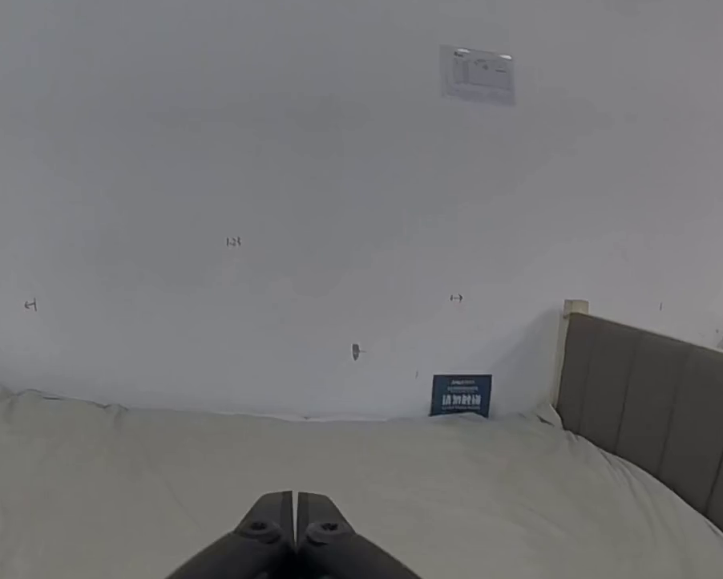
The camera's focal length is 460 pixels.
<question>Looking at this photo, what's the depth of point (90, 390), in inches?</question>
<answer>Roughly 45.8 in</answer>
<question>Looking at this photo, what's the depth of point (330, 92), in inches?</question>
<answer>Roughly 46.5 in</answer>
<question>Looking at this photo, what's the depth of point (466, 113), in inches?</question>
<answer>Roughly 48.3 in</answer>
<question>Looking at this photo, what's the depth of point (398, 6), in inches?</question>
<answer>Roughly 46.4 in</answer>
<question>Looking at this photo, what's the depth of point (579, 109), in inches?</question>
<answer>Roughly 49.6 in</answer>
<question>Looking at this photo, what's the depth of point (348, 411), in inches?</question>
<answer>Roughly 49.2 in</answer>
